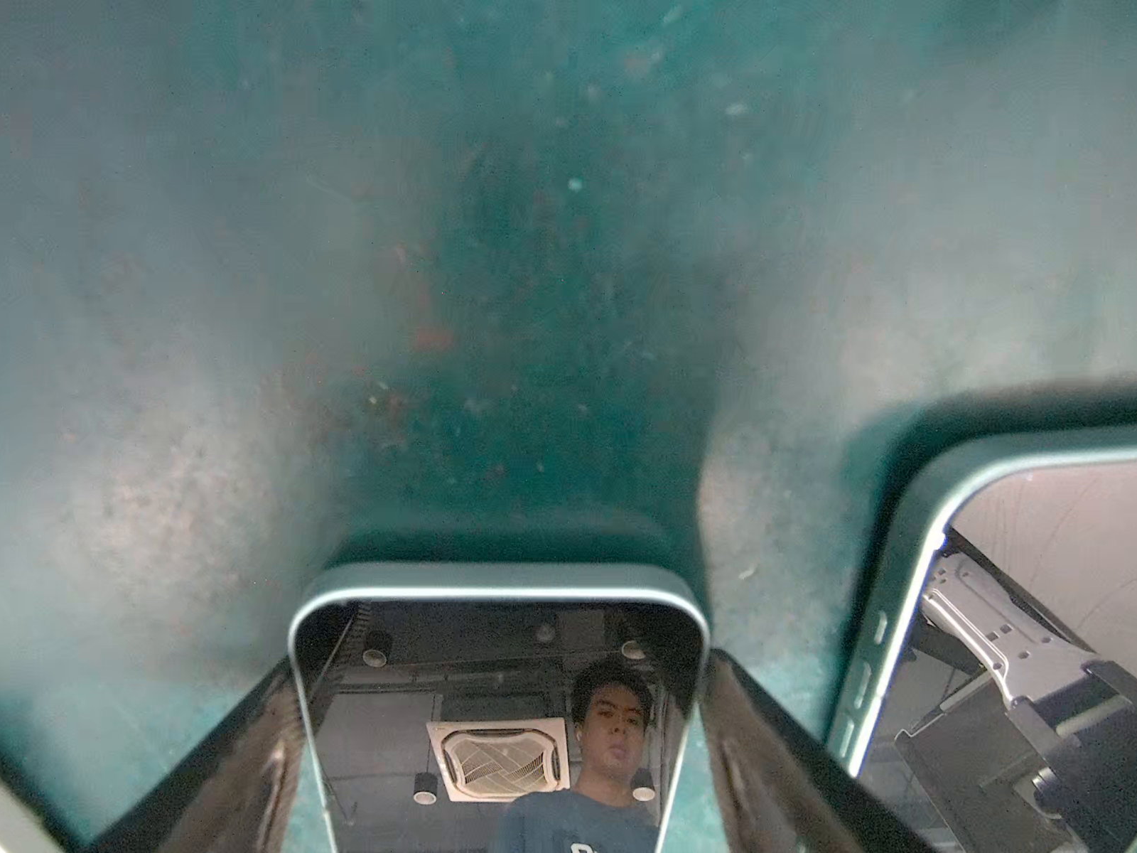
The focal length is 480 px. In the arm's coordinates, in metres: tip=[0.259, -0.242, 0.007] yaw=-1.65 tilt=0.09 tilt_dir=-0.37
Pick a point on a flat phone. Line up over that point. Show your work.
Flat phone: at (497, 738)
Where the gripper would land: (497, 687)
Gap right in the picture: about -0.001 m
Gap up in the picture: about -0.005 m
Picture right, in the arm's axes = (cos(yaw), sin(yaw)) = (cos(-1.65), sin(-1.65)) = (-0.079, -0.997)
Picture up, in the arm's axes = (-sin(yaw), cos(yaw)) = (0.997, -0.079)
Move = gap right * picture right + gap up * picture up = -0.001 * (-0.079, -0.997) + (-0.005) * (0.997, -0.079) = (-0.005, 0.001) m
Goal = tip + move = (0.259, -0.242) + (-0.005, 0.001) = (0.254, -0.241) m
Distance to move = sqrt((-0.005)^2 + 0.001^2) = 0.005 m
Already lined up (within 0.02 m)? 0.005 < 0.02, so yes
